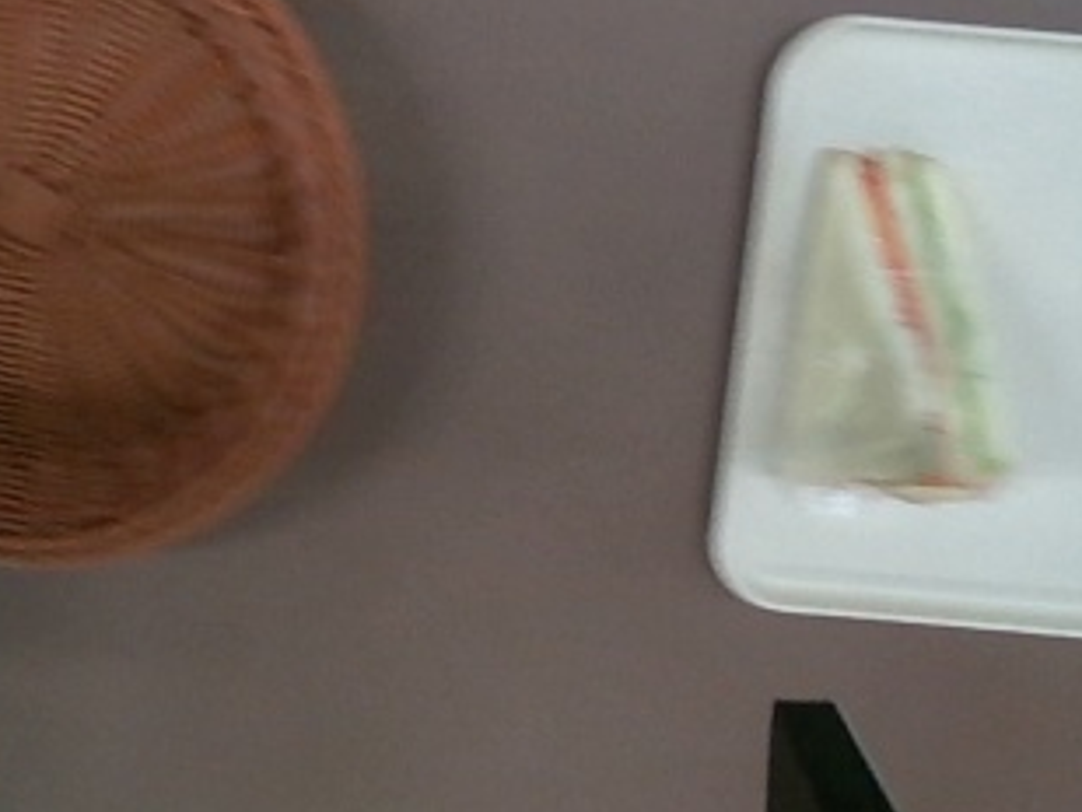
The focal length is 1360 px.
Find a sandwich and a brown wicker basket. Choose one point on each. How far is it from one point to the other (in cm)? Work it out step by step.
Sandwich: pixel (894, 323), depth ≈ 54.4 cm
Brown wicker basket: pixel (8, 208), depth ≈ 58.8 cm
Difference across the image ≈ 37.4 cm
Depth difference = 58.8 − 54.4 = 4.4 cm
Distance = √(difference across the image² + depth difference²) = √(37.4² + 4.4²) = 37.7 cm
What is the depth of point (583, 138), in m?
0.58
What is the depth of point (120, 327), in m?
0.60
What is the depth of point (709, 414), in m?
0.60
